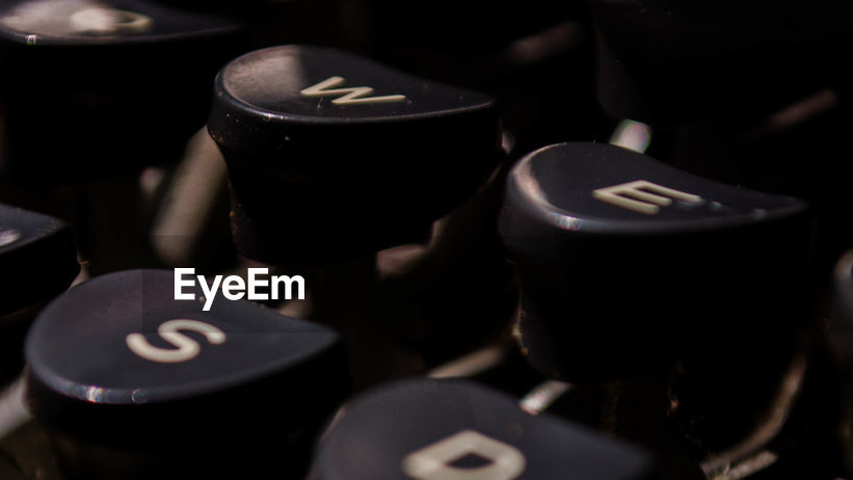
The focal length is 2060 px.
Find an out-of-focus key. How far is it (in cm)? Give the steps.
Location: (712, 21)
Edge pixels: (589, 4), (848, 33)
Size in the image = sqrt((848 - 589)^2 + (33 - 4)^2) = 261 px
Real size ≈ 1.4 cm
Distance = focal length * real size / size in the image = 2060 * 1.4 / 261 = 11.0 cm
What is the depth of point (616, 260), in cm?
9.7
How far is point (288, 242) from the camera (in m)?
0.11
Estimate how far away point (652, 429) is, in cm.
11.8
